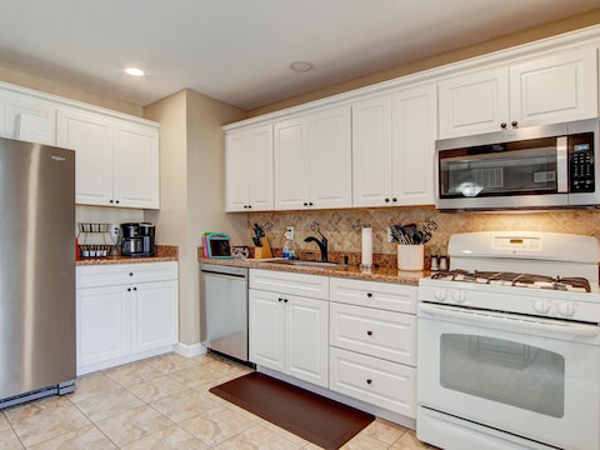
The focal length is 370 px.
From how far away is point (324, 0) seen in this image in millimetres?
2220

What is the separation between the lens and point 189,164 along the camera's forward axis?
11.6 ft

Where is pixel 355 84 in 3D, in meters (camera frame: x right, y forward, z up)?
(0.50, 3.40, 1.29)

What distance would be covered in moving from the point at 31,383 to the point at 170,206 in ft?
6.03

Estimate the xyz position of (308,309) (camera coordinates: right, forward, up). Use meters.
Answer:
(0.06, 2.79, -0.64)

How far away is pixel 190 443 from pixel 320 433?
30.6 inches

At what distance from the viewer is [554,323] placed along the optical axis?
5.98 ft

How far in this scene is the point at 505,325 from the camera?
1938mm

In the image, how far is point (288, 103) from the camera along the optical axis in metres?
3.89

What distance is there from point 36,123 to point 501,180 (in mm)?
3366

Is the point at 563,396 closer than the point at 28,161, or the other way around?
the point at 563,396

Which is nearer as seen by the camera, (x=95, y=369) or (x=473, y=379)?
(x=473, y=379)

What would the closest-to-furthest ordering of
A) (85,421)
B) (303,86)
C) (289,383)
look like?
1. (85,421)
2. (289,383)
3. (303,86)

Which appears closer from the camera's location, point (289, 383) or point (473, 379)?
point (473, 379)

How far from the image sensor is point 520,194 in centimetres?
222

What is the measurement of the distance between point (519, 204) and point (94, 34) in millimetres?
2994

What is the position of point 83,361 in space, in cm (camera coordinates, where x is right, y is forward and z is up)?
(-181, 299, -114)

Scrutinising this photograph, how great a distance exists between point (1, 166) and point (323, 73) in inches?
101

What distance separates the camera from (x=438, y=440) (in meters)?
2.13

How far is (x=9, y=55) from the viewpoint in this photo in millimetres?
2799

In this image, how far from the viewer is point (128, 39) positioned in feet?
8.51

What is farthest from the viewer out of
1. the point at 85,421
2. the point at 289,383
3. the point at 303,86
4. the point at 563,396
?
the point at 303,86

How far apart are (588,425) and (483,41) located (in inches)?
97.0
